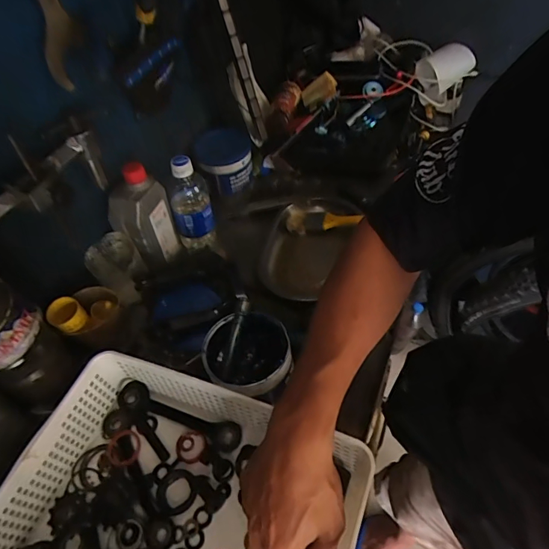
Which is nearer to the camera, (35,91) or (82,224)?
(35,91)

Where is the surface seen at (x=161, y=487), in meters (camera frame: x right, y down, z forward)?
(-0.121, 0.229, 0.457)

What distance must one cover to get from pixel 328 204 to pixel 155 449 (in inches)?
18.25

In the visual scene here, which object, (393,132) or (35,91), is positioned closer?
(35,91)

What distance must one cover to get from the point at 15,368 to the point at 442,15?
1.121 metres

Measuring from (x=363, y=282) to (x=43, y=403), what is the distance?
14.64 inches

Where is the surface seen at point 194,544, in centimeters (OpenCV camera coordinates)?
(-8.0, 27.0, 42.7)

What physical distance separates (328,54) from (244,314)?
732 mm

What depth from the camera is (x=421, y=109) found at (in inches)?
35.82

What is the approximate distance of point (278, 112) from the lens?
81.7cm

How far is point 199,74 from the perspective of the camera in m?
0.692

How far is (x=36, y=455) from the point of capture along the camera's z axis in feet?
1.434

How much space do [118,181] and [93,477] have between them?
38.5cm

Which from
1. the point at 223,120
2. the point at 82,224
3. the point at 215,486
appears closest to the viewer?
the point at 215,486

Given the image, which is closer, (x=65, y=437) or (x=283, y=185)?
(x=65, y=437)

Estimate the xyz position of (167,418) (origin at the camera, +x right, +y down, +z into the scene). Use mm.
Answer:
(-128, 172, 509)

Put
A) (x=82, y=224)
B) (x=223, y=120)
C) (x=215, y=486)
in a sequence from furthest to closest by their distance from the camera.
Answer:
(x=223, y=120) → (x=82, y=224) → (x=215, y=486)

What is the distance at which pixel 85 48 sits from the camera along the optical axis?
0.487 m

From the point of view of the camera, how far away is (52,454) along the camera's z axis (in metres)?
0.454

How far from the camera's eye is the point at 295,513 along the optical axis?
1.086 ft

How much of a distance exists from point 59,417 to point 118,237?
0.870 ft

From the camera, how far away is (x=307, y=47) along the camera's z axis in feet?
3.092

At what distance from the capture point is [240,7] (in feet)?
2.474
